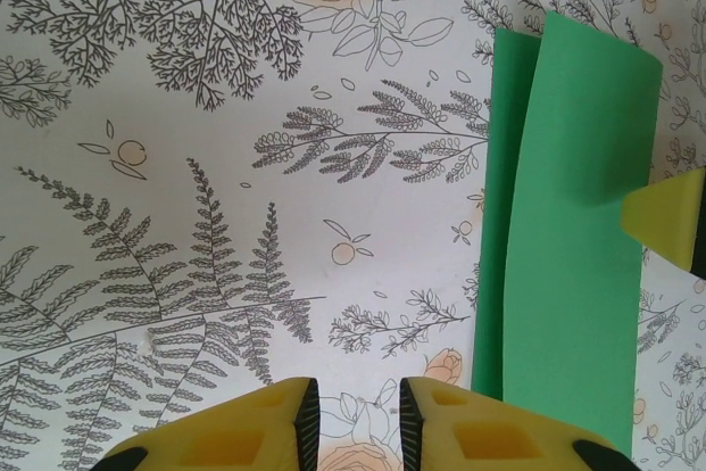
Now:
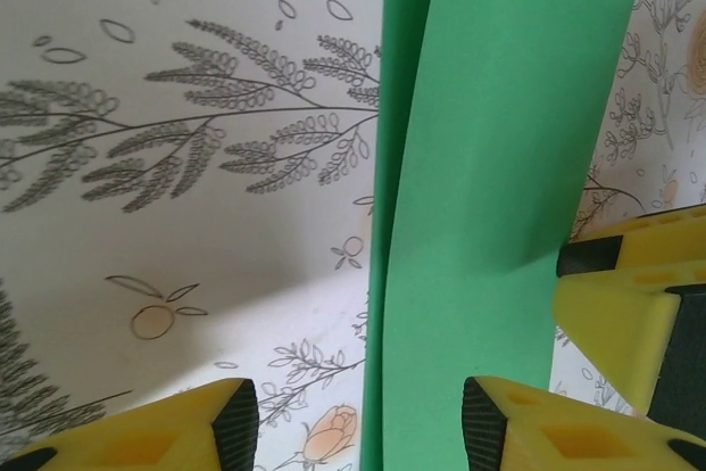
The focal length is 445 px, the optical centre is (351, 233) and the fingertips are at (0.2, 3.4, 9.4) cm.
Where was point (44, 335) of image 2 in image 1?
[288, 248]
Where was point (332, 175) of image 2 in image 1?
[454, 177]
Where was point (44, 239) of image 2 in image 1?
[298, 191]
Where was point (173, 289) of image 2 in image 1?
[356, 235]
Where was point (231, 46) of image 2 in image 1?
[402, 94]
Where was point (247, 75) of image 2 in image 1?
[409, 111]
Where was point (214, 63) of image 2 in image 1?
[392, 103]
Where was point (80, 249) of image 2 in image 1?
[313, 200]
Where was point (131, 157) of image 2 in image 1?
[345, 151]
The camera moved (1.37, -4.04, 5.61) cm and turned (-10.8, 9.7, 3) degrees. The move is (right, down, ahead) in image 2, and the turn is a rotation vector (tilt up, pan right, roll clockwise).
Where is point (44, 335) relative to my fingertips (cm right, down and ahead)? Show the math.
In image 1: (288, 248)
Lens distortion: small
Without the rotation = (288, 248) rotated by (10.8, -9.7, -3) degrees = (206, 168)
Disparity in y = 168 - 335 = -167 px
Pixels from centre = 168 - 233 = -65 px
Depth = (focal length * move down - pixels from centre * move ahead) / disparity = (445 * (-4.04) - (-65) * 5.61) / (-167) = (-1797.8 - (-364.65)) / (-167) = -1433.15 / (-167) = 8.6 cm
Right of the camera = (x - centre x) * depth / focal length = (44 - 351) * 8.6 / 445 = -5.9 cm
Down from the camera = (y - centre y) * depth / focal length = (335 - 233) * 8.6 / 445 = 2.0 cm
From the fingertips = (right, down, depth) - fingertips = (-5.9, 2.0, 8.6) - (0.2, 3.4, 9.4) = (-6.1, -1.4, -0.8) cm
If I closed now, would that point be between the fingertips? no
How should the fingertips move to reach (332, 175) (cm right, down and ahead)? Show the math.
In image 1: (454, 177)
Lens distortion: small
Without the rotation = (454, 177) rotated by (10.8, -9.7, -3) degrees = (374, 87)
Disparity in y = 87 - 175 = -88 px
Pixels from centre = 87 - 233 = -146 px
Depth = (focal length * move down - pixels from centre * move ahead) / disparity = (445 * (-4.04) - (-146) * 5.61) / (-88) = (-1797.8 - (-819.06)) / (-88) = -978.74 / (-88) = 11.1 cm
Right of the camera = (x - centre x) * depth / focal length = (332 - 351) * 11.1 / 445 = -0.5 cm
Down from the camera = (y - centre y) * depth / focal length = (175 - 233) * 11.1 / 445 = -1.4 cm
From the fingertips = (right, down, depth) - fingertips = (-0.5, -1.4, 11.1) - (0.2, 3.4, 9.4) = (-0.7, -4.8, 1.7) cm
If I closed now, would that point be between the fingertips? no
